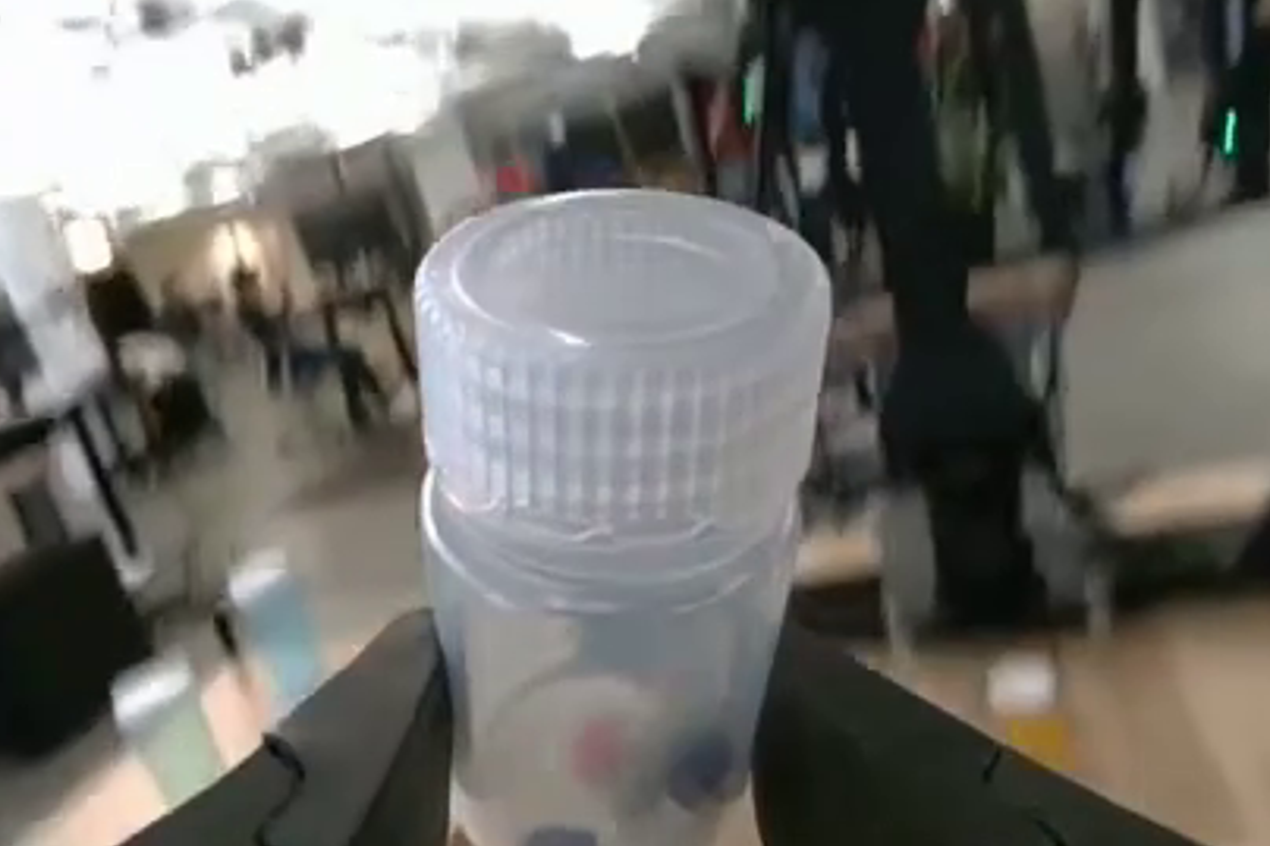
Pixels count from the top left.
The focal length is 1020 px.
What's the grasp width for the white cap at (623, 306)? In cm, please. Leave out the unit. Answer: 3.0
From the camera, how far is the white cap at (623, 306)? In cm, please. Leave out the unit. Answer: 7.7
